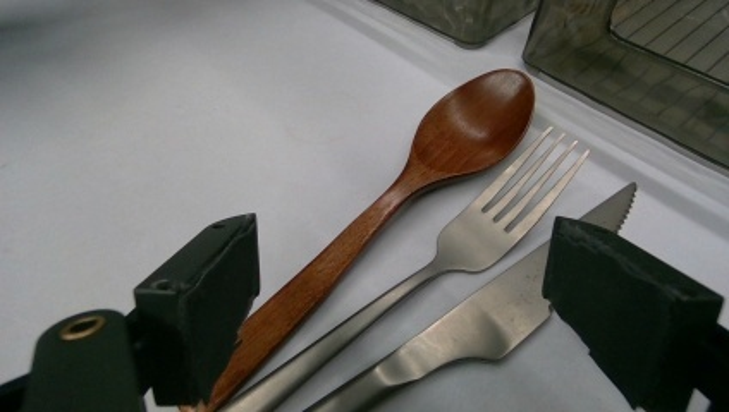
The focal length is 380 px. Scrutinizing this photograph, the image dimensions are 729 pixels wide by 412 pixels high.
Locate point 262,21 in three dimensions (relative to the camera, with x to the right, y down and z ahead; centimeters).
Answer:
(-6.8, -12.4, 25.0)

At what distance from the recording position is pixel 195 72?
0.725ft

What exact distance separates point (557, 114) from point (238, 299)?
0.543 feet

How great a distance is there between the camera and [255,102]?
0.199m

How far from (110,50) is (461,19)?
225mm

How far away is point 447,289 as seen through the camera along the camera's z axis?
0.131 m

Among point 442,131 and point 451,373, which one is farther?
point 442,131

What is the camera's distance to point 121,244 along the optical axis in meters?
0.153

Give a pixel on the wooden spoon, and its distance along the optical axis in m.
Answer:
(404, 187), 0.144 m

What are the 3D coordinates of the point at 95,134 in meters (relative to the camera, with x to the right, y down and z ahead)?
(-0.142, -0.038, 0.196)

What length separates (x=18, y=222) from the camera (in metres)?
0.165

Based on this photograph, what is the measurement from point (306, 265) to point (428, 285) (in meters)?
0.044

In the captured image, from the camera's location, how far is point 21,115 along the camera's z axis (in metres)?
0.212

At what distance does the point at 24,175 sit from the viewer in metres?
0.182

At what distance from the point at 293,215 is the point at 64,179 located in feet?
0.390

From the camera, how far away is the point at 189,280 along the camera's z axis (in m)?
0.063

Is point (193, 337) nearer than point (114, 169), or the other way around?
point (193, 337)

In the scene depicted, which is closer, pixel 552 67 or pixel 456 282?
pixel 456 282
